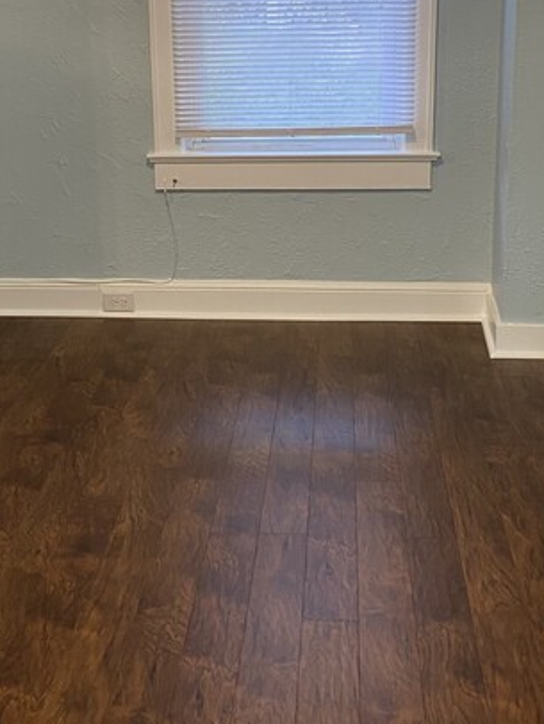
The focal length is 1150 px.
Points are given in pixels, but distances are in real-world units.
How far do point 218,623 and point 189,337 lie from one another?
1872 millimetres

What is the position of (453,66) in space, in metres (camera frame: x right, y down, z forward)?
(0.68, -1.10, 4.24)

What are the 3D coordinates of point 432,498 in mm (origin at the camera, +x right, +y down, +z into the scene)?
(437, 367, 3222)

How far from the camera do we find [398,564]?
290 centimetres

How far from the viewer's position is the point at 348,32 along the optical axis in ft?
13.8

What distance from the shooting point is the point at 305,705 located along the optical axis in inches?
94.4

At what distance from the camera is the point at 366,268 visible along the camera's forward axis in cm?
452

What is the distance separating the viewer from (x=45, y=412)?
12.3 ft

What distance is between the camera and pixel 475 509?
124 inches

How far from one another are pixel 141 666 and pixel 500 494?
119 cm

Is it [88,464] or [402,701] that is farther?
[88,464]

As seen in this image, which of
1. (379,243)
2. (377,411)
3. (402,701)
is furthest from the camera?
(379,243)

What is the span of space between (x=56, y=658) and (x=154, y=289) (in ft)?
7.42

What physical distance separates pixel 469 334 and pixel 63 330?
61.6 inches

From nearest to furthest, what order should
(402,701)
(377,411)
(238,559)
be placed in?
1. (402,701)
2. (238,559)
3. (377,411)

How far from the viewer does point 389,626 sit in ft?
8.72

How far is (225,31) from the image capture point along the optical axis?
4232 millimetres

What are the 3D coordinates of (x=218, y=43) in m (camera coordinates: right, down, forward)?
(-0.20, -1.20, 4.25)

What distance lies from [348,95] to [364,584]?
6.98 feet

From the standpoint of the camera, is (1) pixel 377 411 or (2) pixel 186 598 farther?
(1) pixel 377 411

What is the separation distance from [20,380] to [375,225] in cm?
148

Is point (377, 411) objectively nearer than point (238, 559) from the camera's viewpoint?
No

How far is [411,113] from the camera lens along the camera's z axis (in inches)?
169
